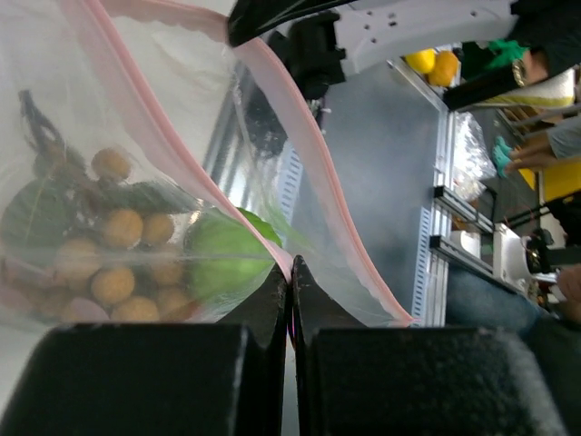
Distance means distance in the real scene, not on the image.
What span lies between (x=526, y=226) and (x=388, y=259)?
109.42 inches

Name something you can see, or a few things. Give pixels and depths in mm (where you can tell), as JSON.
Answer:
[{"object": "zip-top bag", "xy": [182, 109], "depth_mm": 459}, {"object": "smooth green fruit", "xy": [227, 259]}, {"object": "zipper", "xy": [313, 163]}]

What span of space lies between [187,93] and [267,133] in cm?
12.7

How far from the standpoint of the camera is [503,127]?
3.669m

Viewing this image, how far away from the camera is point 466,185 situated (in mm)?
1101

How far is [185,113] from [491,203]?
3.272 m

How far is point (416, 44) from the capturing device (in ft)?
1.378

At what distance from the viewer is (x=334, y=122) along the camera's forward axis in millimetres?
642

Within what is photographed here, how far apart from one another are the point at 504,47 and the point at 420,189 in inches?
29.67

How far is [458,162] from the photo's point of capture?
41.69 inches

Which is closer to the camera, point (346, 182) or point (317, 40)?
point (317, 40)

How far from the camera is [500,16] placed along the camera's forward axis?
1.257 ft

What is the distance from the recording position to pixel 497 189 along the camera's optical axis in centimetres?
326.5

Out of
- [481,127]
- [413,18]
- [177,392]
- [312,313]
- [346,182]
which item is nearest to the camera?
[177,392]

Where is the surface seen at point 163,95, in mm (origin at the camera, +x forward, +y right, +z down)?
(446, -164, -158)

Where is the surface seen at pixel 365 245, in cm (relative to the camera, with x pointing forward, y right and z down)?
(64.8, 13.1, 4.6)

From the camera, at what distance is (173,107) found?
45.3 centimetres
